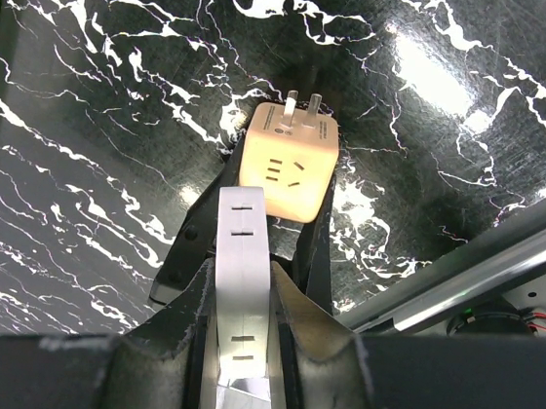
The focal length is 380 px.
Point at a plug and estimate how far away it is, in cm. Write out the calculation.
Location: (290, 156)
Edge pixels: (278, 216), (299, 109)
Apparent span = √((299 − 278)² + (216 − 109)²) = 109 px
Real span ≈ 7.1 cm
Depth = focal length × real span ÷ apparent span = 380 × 7.1 ÷ 109 = 24.8 cm
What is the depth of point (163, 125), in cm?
30.2
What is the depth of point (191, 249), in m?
0.229
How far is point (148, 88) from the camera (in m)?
0.286
